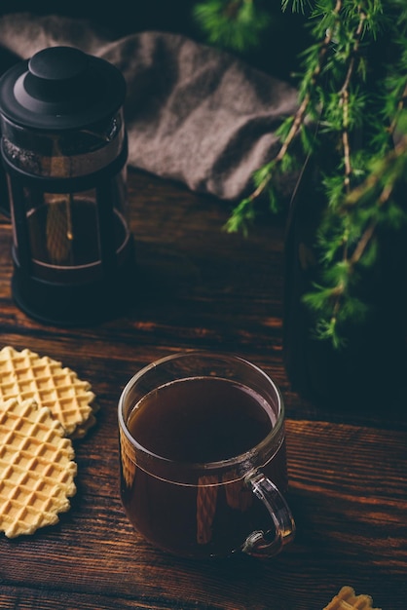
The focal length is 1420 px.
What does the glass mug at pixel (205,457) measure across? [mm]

87 millimetres

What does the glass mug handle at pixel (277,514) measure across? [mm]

25 millimetres

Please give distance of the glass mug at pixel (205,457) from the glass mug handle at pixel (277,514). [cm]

5.3 centimetres

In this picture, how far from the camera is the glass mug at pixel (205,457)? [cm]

73.9 centimetres

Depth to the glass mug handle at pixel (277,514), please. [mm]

709 millimetres

